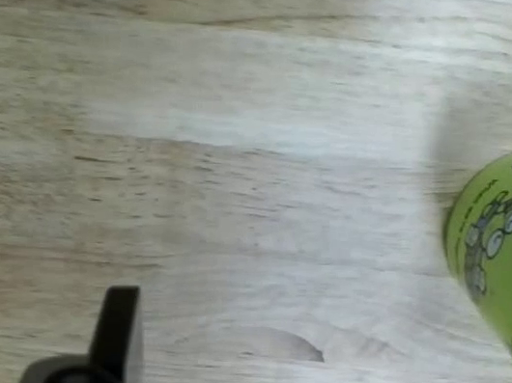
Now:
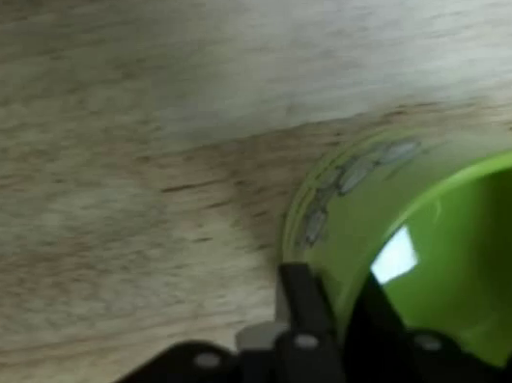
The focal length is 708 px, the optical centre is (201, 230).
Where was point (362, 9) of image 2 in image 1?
[248, 74]
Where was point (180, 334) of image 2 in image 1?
[61, 259]
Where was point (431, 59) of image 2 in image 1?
[286, 123]
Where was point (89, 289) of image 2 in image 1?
[4, 210]
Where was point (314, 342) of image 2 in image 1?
on the gripper
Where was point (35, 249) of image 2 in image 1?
out of view
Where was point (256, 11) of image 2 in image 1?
[174, 52]
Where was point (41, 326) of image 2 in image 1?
out of view
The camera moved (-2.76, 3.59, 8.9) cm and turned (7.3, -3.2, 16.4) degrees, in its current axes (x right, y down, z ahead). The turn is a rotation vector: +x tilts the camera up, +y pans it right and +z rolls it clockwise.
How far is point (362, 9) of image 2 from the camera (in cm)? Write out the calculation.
Match in image 1: (248, 74)
Lens distortion: small
Corrected for the turn = (248, 74) rotated by (-7.3, 3.2, -16.4) degrees = (253, 153)
Parallax in y = 153 - 9 = 144 px
Pixels from centre = 153 - 230 = -77 px
Depth = (focal length * move down - pixels from centre * move ahead) / parallax = (708 * 3.59 - (-77) * 8.9) / 144 = (2541.72 - (-685.3)) / 144 = 3227.02 / 144 = 22.4 cm
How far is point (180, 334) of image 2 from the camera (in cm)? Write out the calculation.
Match in image 1: (61, 259)
Lens distortion: small
Corrected for the turn = (61, 259) rotated by (-7.3, 3.2, -16.4) degrees = (126, 382)
Parallax in x = 126 - 180 = -54 px
Pixels from centre = 126 - 201 = -75 px
Depth = (focal length * move right - pixels from centre * move ahead) / parallax = (708 * (-2.76) - (-75) * 8.9) / (-54) = (-1954.08 - (-667.5)) / (-54) = -1286.58 / (-54) = 23.8 cm
